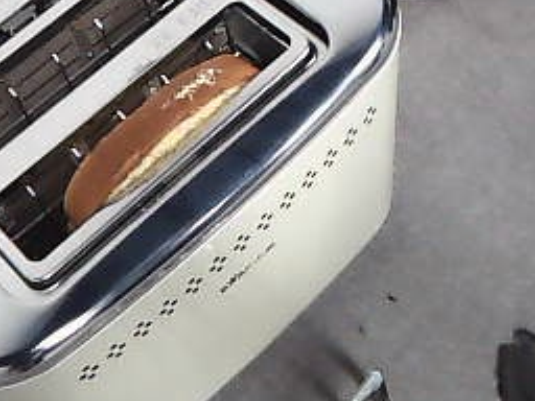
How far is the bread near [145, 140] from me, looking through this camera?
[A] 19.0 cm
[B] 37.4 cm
B
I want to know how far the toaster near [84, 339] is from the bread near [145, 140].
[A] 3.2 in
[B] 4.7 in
A
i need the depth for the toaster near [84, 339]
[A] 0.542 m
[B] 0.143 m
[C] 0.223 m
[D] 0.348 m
D
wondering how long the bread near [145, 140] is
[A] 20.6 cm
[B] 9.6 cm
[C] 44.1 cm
B
